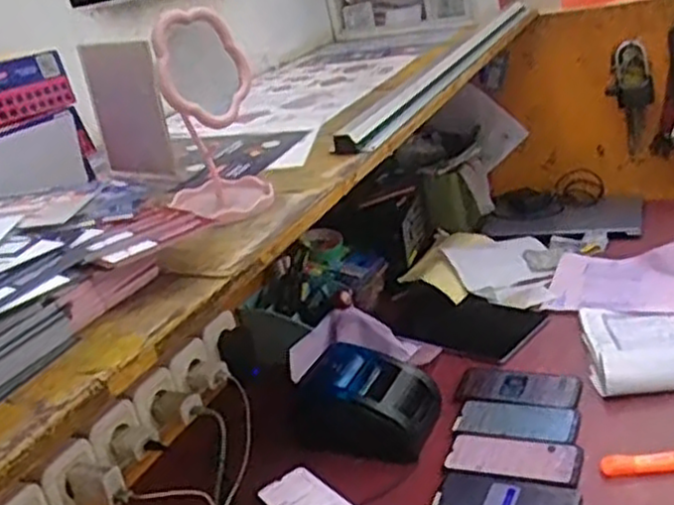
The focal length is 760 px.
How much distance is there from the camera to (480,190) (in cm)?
170.2

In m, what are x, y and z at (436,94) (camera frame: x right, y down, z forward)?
(0.139, -0.221, 1.063)

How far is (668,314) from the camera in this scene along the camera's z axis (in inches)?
47.99

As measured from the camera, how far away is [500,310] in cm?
135.7

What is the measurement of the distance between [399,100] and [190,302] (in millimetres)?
557

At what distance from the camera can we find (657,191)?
66.51 inches

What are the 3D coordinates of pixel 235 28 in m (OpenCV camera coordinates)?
(-0.200, -0.444, 1.514)

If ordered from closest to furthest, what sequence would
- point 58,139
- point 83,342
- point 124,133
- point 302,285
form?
point 83,342 < point 58,139 < point 124,133 < point 302,285

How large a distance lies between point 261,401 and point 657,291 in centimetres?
72.0

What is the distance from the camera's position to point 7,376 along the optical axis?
48.1 cm

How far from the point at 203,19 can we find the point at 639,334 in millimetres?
840

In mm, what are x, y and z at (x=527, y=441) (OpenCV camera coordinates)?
(249, 248, 980)

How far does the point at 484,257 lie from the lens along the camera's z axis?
1.484 m

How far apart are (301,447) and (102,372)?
57.1 centimetres

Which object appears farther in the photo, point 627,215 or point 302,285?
point 627,215

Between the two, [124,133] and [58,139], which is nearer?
[58,139]

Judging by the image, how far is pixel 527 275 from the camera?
4.731ft

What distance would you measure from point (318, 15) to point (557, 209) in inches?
27.02

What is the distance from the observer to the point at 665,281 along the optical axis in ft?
4.346

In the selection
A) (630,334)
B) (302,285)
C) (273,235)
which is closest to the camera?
(273,235)

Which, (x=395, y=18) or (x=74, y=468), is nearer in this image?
(x=74, y=468)

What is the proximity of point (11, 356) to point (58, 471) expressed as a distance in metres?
0.465

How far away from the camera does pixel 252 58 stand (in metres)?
1.539
